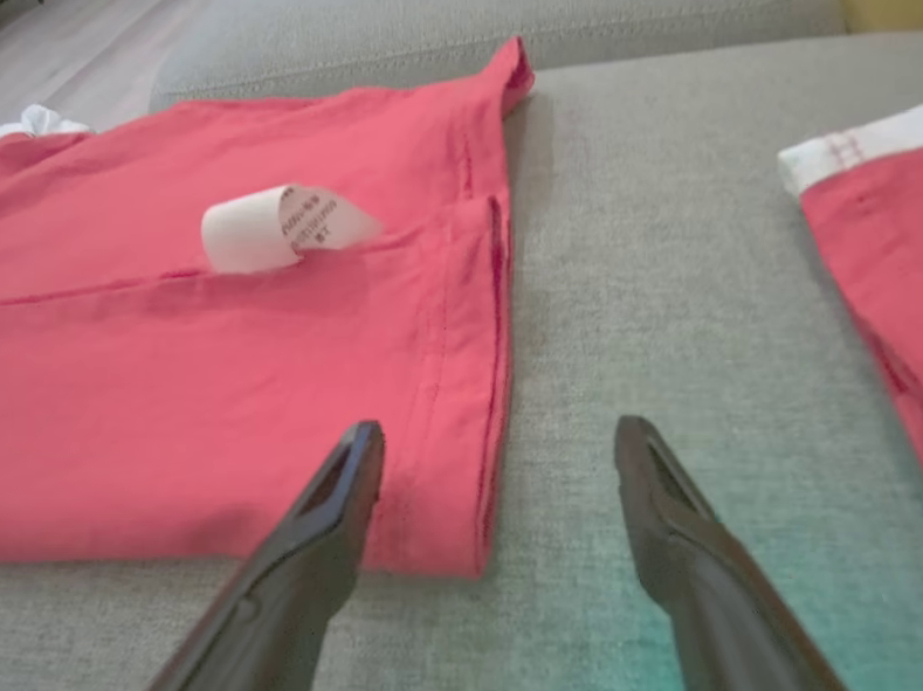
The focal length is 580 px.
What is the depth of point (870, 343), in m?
0.126
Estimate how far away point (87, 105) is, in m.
1.393
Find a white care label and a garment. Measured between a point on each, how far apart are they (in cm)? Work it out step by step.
White care label: at (287, 226), depth ≈ 15.2 cm
Garment: at (94, 391), depth ≈ 15.1 cm
Gap across the image ≈ 6.8 cm
Depth gap = 15.2 - 15.1 = 0.1 cm
Distance = sqrt(gap across the image^2 + depth gap^2) = sqrt(6.8^2 + 0.1^2) = 6.8 cm
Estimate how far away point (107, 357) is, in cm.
15.9
